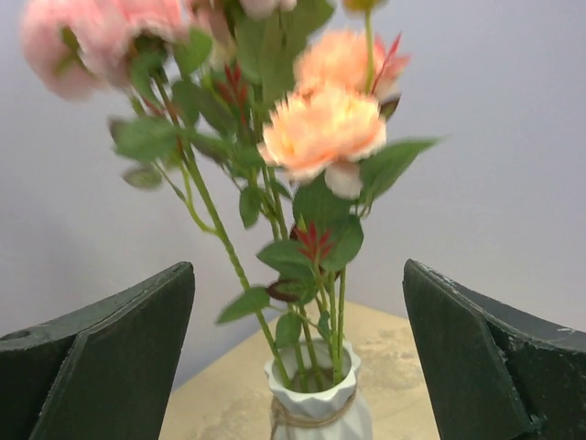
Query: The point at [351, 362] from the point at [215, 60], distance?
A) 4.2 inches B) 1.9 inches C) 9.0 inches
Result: C) 9.0 inches
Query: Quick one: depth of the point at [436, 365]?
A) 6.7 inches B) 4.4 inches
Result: B) 4.4 inches
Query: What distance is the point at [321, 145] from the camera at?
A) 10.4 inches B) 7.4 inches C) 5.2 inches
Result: B) 7.4 inches
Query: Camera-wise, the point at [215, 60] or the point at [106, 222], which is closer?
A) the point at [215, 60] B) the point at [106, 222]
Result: A) the point at [215, 60]
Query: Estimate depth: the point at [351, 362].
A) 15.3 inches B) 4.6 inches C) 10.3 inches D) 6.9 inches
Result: C) 10.3 inches
